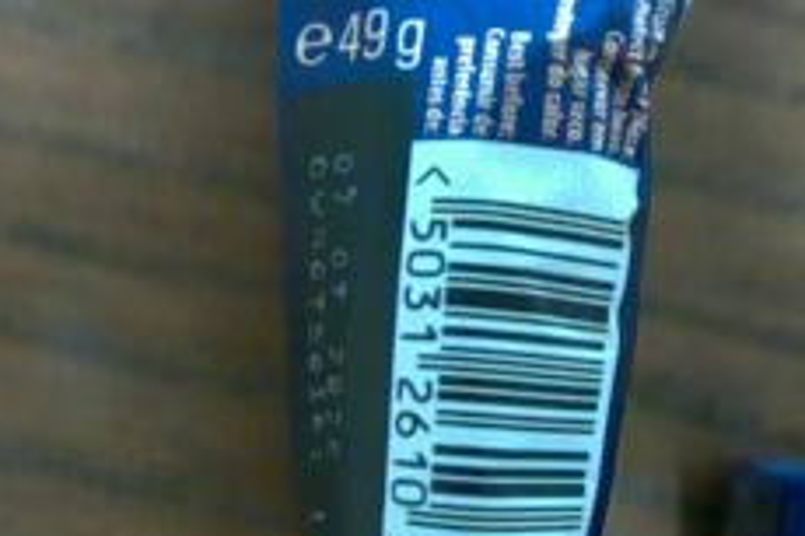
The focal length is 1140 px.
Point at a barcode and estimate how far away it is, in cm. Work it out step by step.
Position in the image: (519, 211)
Opposite edges: (398, 357), (614, 379)
Apparent span = √((614 − 398)² + (379 − 357)²) = 217 px
True span ≈ 1.5 cm
Distance from the camera = focal length × true span ÷ apparent span = 1140 × 1.5 ÷ 217 = 7.9 cm
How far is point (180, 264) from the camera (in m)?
0.103
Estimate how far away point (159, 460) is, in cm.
10.4
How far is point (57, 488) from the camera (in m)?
0.104
